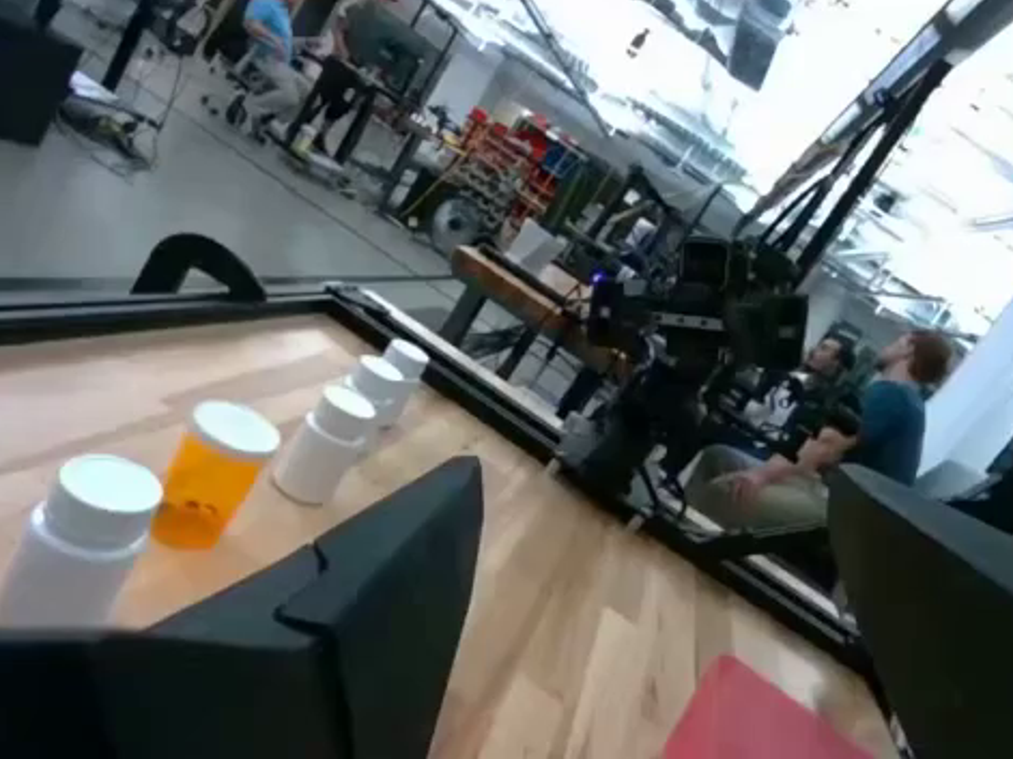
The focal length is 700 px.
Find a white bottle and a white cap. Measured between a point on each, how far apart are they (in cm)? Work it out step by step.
White bottle: at (84, 542), depth ≈ 25.4 cm
White cap: at (108, 491), depth ≈ 26.0 cm
Offset in the image plane ≈ 1.9 cm
Depth offset = 26.0 - 25.4 = 0.6 cm
Straight-line distance = √(offset in the image plane² + depth offset²) = √(1.9² + 0.6²) = 2.0 cm
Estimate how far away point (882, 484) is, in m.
0.096
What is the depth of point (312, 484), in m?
0.447
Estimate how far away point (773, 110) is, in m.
4.653
